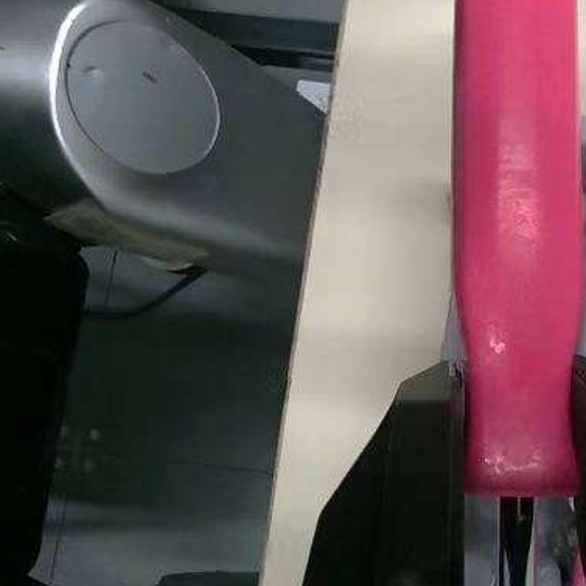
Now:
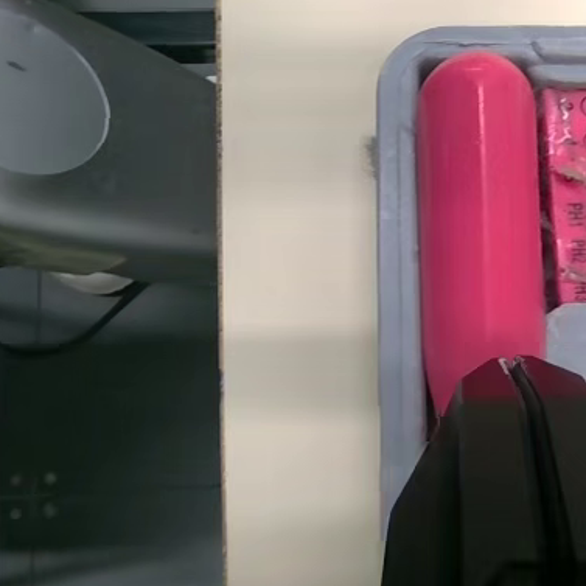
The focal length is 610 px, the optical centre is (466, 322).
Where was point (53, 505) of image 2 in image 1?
[92, 461]
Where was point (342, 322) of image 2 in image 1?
[405, 355]
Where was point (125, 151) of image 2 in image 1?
[228, 159]
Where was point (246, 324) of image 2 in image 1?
[320, 343]
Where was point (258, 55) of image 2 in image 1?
[368, 105]
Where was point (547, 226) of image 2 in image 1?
out of view
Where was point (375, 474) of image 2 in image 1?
hidden
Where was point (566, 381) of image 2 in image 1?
on the gripper
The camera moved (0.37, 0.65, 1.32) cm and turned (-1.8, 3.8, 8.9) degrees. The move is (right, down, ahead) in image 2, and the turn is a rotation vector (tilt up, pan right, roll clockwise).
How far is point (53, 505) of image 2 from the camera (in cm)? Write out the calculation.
In image 1: (92, 461)
Lens distortion: small
Without the rotation = (92, 461) rotated by (1.8, -3.8, -8.9) degrees = (63, 508)
Parallax in x = 63 - 53 = 10 px
Pixels from centre = 63 - 466 = -403 px
Depth = (focal length · move right - pixels from centre · move ahead) / parallax = (610 · 0.37 - (-403) · 1.32) / 10 = (225.7 - (-531.96)) / 10 = 757.66 / 10 = 75.8 cm
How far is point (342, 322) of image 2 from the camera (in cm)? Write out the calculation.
In image 1: (405, 355)
Lens distortion: small
Without the rotation = (405, 355) rotated by (1.8, -3.8, -8.9) degrees = (369, 348)
Parallax in x = 369 - 342 = 27 px
Pixels from centre = 369 - 466 = -97 px
Depth = (focal length · move right - pixels from centre · move ahead) / parallax = (610 · 0.37 - (-97) · 1.32) / 27 = (225.7 - (-128.04)) / 27 = 353.74 / 27 = 13.1 cm
